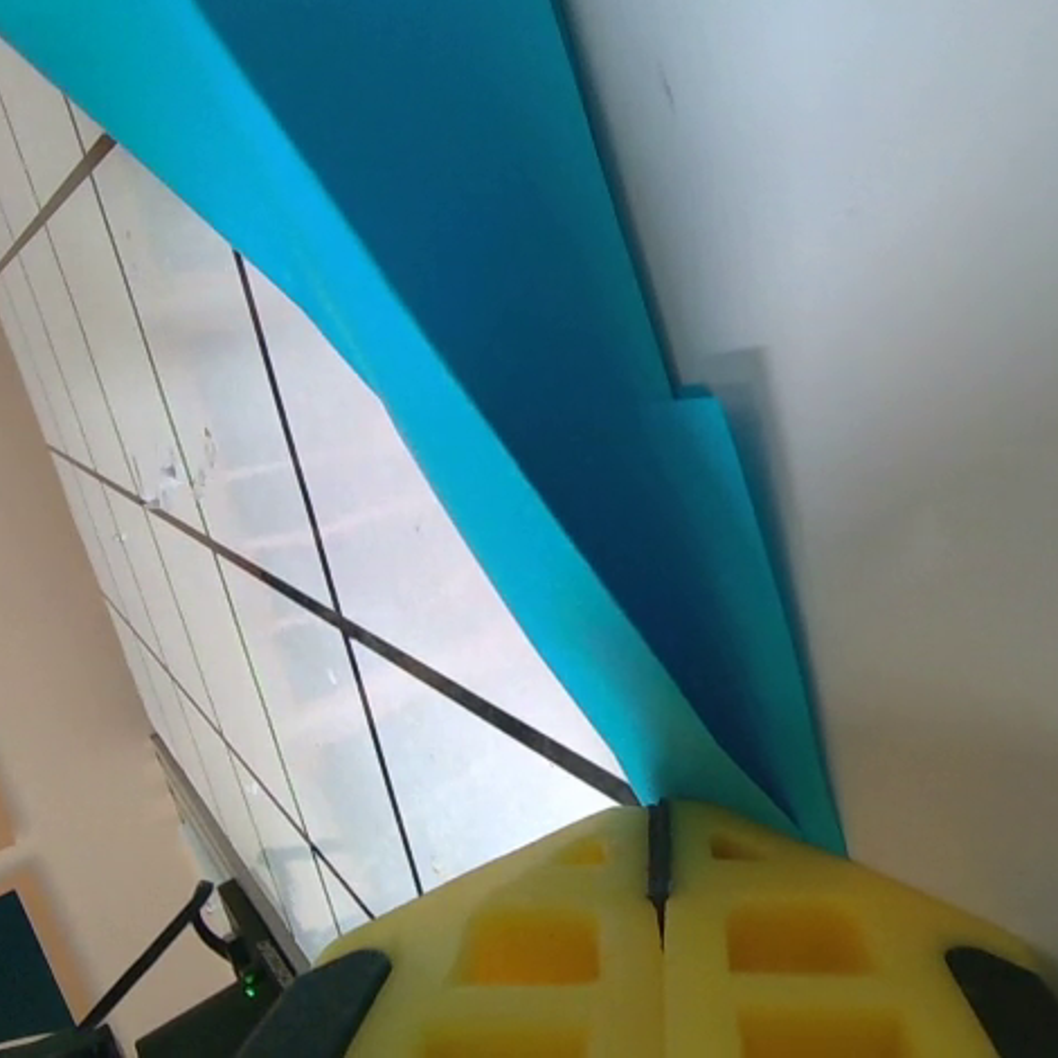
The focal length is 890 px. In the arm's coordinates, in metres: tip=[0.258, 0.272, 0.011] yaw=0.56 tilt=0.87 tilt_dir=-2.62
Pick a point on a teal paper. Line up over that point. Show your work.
Teal paper: at (383, 136)
Going straight down, the gripper lands at: (694, 836)
Error right in the picture ~ -0.017 m
Error up in the picture ~ 0.069 m
Picture right, in the arm's axes = (cos(yaw), sin(yaw)) = (cos(0.56), sin(0.56)) = (0.847, 0.531)
Picture up, in the arm's axes = (-sin(yaw), cos(yaw)) = (-0.531, 0.847)
Move = error right * picture right + error up * picture up = -0.017 * (0.847, 0.531) + 0.069 * (-0.531, 0.847) = (-0.051, 0.049) m
Target = tip + move = (0.258, 0.272) + (-0.051, 0.049) = (0.207, 0.321) m
Distance to move = sqrt((-0.051)**2 + 0.049**2) = 0.071 m
Lined up before the move (within 0.02 m)? 0.071 >= 0.02, so no
